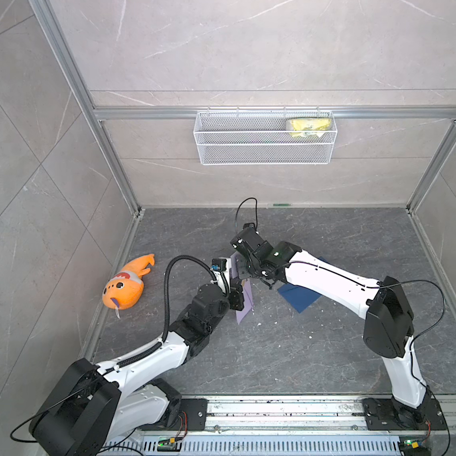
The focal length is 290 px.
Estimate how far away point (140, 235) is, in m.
1.141
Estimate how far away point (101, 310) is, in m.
0.995
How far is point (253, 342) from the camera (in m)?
0.873
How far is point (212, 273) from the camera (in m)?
0.717
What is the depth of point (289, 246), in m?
0.638
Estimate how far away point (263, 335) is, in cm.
88.6
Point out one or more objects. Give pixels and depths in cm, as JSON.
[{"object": "orange fish plush toy", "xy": [123, 291], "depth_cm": 88.4}]
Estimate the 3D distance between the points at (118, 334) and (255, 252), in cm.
55.2
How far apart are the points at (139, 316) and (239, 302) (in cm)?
38.5
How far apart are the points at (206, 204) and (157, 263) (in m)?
0.331
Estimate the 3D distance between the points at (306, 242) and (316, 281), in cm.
55.8
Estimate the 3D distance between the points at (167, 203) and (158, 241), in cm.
21.4
